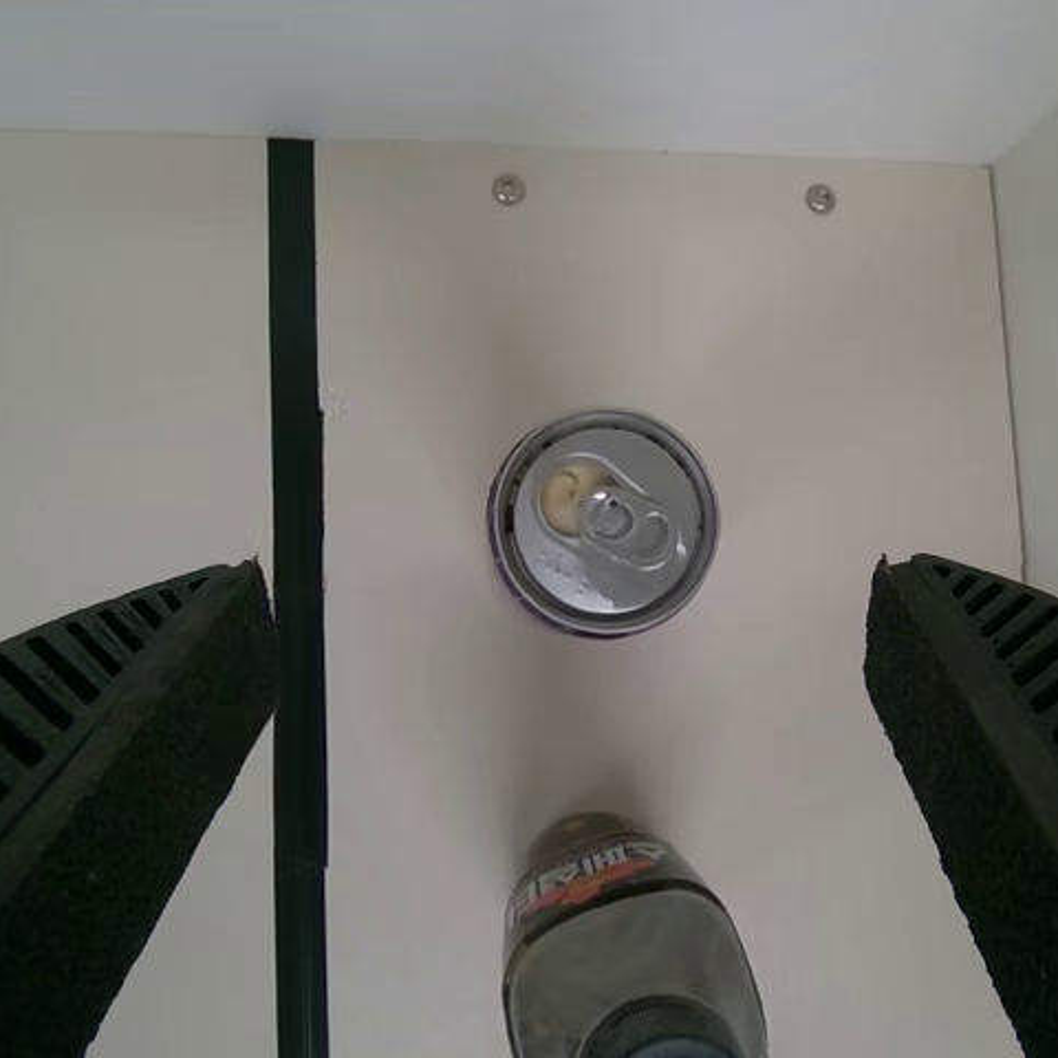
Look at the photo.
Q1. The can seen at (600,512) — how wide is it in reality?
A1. 0.056 metres.

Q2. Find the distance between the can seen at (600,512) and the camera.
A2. 0.208 metres.

